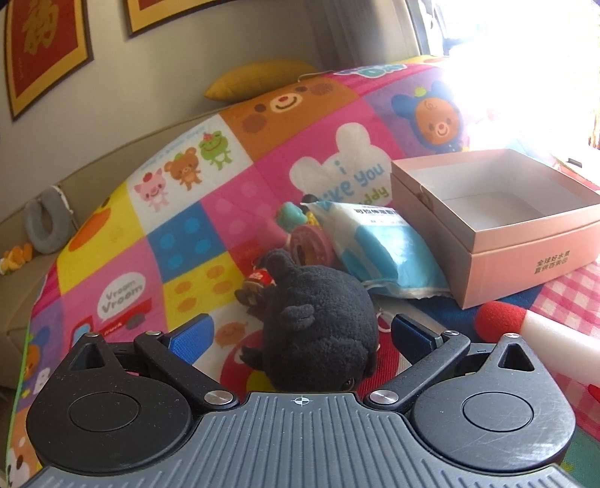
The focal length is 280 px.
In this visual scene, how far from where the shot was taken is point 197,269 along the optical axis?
33.3 centimetres

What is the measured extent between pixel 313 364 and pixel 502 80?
0.615 meters

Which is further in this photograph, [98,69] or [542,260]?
[98,69]

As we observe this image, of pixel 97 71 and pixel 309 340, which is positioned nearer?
pixel 309 340

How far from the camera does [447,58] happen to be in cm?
44.2

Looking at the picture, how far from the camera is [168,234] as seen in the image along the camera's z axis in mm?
372

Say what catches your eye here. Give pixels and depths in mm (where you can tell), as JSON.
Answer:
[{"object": "pink ring-shaped toy", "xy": [309, 246]}, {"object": "black plush toy", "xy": [319, 319], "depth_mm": 135}, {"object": "small cola-style bottle", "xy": [258, 282], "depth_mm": 243}, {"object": "soft white-and-blue plastic packet", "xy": [379, 248], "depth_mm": 190}, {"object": "patchwork play mat", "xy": [209, 229], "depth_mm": 375}]

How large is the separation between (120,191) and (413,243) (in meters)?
0.434

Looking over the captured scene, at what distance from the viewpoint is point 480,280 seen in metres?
0.174

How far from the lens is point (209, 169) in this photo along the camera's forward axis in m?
0.391

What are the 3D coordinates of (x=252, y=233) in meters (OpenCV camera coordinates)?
(-0.064, -0.019, 0.368)

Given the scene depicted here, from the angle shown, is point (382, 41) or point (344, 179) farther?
point (382, 41)

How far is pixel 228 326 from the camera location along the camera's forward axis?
0.235 meters

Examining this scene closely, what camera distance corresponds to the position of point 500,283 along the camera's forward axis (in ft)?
0.576

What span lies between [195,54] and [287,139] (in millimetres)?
970

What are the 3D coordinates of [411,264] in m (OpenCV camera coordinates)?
(0.078, 0.011, 0.187)

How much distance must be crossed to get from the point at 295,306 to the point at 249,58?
120.3 centimetres

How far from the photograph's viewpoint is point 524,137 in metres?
0.401
